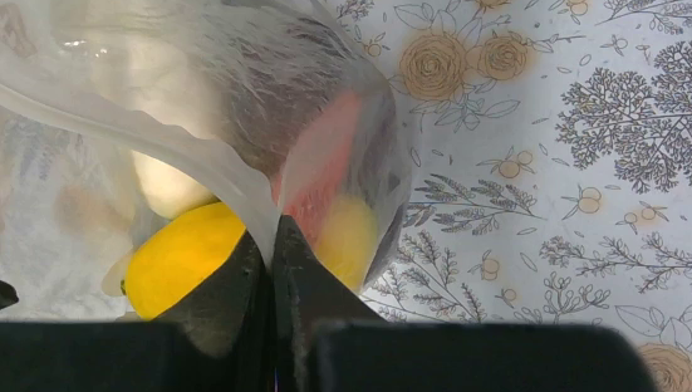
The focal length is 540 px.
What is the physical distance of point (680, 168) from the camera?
1.062ft

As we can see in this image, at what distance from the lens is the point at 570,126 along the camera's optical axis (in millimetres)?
332

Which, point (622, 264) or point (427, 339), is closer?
point (427, 339)

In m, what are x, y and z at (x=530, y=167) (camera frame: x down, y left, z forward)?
(-0.017, -0.108, 0.338)

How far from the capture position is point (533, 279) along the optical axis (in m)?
0.344

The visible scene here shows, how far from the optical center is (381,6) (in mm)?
345

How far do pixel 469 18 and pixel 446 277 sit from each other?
0.160m

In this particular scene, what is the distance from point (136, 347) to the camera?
1.31 inches

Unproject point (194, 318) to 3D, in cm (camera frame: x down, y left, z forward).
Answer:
(1.8, 2.3, 8.0)

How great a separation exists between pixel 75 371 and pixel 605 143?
13.46 inches

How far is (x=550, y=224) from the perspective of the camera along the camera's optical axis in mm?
339

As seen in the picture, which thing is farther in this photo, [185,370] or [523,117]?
[523,117]

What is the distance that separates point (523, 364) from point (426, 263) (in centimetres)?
32.5

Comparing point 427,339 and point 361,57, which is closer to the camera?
point 427,339

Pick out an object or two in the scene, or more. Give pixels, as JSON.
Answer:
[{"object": "zipper", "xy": [102, 132]}]

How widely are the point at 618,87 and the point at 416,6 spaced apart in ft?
0.408

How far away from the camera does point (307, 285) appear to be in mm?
97

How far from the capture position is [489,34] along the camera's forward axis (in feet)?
1.098
